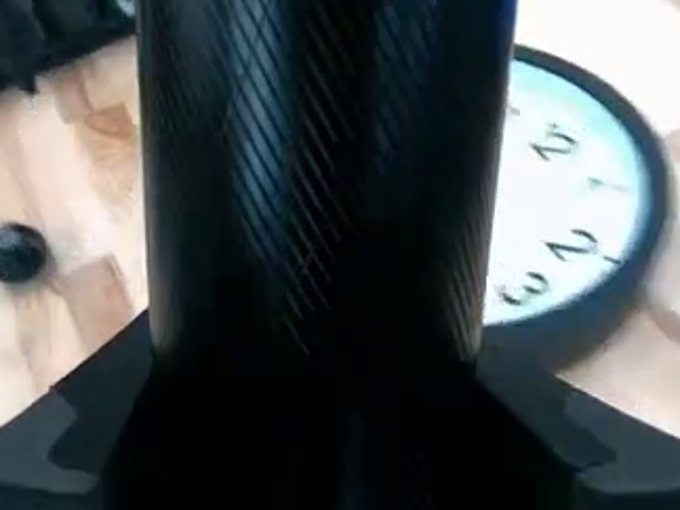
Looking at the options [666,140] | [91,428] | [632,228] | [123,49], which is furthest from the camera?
[123,49]

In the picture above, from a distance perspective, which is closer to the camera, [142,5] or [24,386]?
[142,5]

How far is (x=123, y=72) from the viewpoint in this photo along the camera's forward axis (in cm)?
48.3

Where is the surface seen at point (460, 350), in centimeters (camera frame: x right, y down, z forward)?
(1.3, 1.0, 7.9)

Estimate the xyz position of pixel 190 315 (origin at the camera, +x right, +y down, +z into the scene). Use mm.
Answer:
(-16, 6, 72)

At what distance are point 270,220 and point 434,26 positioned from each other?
23 millimetres

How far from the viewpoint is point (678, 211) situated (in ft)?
1.22

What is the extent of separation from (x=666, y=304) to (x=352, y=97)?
12.45 inches

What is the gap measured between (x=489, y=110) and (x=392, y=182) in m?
0.01

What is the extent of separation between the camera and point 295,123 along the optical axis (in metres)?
0.06

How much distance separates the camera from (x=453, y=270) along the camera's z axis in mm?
74

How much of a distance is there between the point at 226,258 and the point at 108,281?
325mm

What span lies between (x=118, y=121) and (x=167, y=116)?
1.360ft

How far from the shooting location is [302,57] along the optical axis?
0.06 metres

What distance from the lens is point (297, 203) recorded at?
0.214 feet

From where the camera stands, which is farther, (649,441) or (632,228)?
(632,228)

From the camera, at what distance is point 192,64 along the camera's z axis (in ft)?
0.21

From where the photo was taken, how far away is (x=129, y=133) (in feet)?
1.46

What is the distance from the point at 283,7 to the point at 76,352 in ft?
1.06

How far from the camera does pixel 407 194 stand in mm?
68

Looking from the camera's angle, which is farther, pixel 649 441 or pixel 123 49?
pixel 123 49

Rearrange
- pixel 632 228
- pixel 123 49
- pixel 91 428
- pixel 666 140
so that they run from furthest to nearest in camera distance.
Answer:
pixel 123 49
pixel 666 140
pixel 632 228
pixel 91 428

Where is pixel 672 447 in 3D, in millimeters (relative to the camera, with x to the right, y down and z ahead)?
(30, 18, 70)
